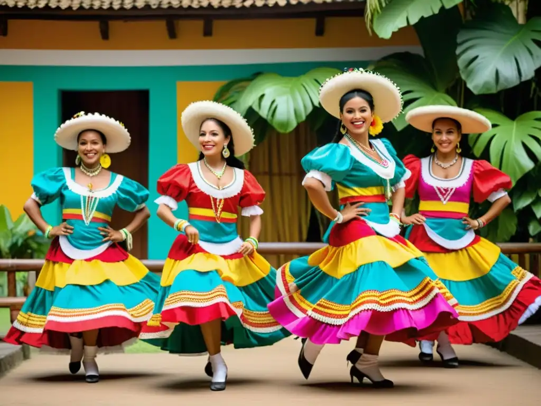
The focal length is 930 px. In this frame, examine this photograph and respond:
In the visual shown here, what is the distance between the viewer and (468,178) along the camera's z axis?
6.32 m

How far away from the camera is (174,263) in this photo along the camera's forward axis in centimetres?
546

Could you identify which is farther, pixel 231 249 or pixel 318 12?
pixel 318 12

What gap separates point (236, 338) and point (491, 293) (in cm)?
173

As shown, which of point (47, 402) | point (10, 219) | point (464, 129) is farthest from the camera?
point (10, 219)

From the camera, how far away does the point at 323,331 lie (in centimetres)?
498

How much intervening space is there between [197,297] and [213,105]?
3.90 feet

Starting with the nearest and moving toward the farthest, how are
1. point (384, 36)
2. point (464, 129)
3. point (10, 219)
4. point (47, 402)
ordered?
point (47, 402)
point (464, 129)
point (384, 36)
point (10, 219)

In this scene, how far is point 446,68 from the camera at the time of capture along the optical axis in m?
9.59

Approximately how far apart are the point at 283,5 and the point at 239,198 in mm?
5299

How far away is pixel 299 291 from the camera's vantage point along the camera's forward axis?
5.25 metres

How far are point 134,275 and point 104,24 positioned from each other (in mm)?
5946

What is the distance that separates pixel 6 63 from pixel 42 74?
46 cm

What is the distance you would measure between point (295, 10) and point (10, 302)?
509cm

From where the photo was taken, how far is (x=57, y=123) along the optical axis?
449 inches

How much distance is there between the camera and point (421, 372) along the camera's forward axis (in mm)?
5898

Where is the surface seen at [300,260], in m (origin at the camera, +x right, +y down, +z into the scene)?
(0.18, 0.34, 5.43)

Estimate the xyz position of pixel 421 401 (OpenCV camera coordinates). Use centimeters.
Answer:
(77, 102, 477)

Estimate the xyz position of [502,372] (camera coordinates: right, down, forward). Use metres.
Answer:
(1.48, 1.08, 5.91)

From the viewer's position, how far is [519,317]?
6027mm

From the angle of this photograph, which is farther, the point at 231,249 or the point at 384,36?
the point at 384,36

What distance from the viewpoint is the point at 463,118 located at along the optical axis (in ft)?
20.5
